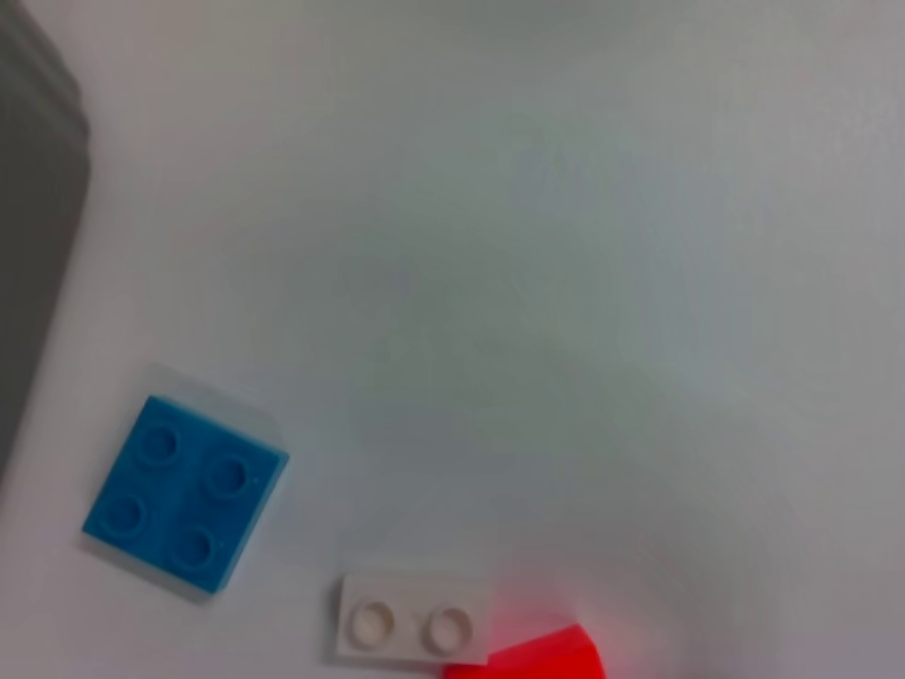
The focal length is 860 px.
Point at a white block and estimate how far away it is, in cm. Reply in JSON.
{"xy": [415, 617], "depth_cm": 18.0}
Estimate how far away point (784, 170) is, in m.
0.196
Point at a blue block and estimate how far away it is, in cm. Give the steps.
Location: (183, 492)
Edge pixels: (143, 576), (221, 422)
Apparent span = √((221 - 143)² + (576 - 422)²) = 173 px
Real span ≈ 3.8 cm
Depth = focal length · real span / apparent span = 860 · 3.8 / 173 = 18.9 cm
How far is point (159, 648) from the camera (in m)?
0.185
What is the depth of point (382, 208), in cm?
19.5
